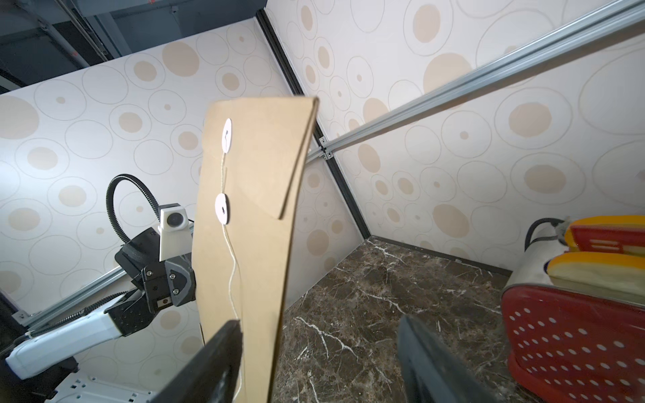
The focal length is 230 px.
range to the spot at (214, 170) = 21.0 centimetres.
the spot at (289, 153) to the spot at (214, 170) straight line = 14.4 centimetres.
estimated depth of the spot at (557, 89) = 34.3 centimetres.
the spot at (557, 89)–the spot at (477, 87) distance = 10.4 centimetres.
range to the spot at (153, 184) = 71.9 centimetres.
